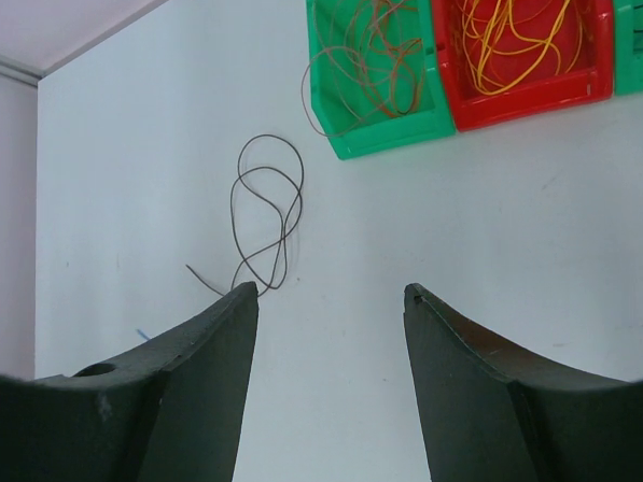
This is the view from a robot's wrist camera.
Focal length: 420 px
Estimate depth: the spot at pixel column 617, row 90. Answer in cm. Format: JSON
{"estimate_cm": 31.5}
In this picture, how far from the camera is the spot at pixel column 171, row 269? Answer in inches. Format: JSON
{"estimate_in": 23.5}
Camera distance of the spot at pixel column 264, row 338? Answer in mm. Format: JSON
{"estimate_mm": 504}
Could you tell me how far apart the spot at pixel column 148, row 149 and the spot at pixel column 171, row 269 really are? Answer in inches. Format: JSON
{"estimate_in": 7.7}
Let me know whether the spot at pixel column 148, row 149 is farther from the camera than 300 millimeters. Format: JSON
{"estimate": true}
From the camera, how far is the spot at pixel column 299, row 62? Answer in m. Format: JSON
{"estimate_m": 0.512}
